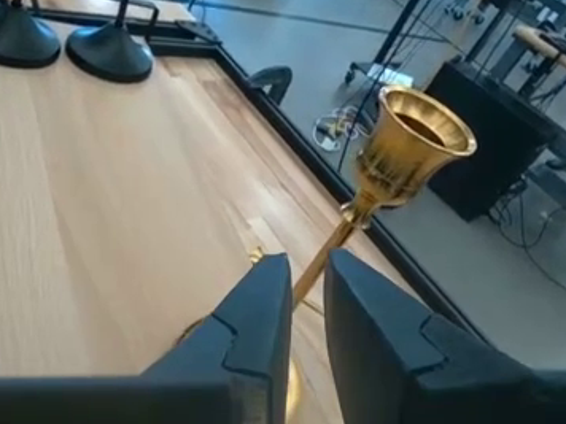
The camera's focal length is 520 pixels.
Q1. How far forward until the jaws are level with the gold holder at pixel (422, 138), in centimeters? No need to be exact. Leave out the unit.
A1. 5

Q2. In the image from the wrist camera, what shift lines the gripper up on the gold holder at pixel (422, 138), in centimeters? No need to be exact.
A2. right: 4, up: 1

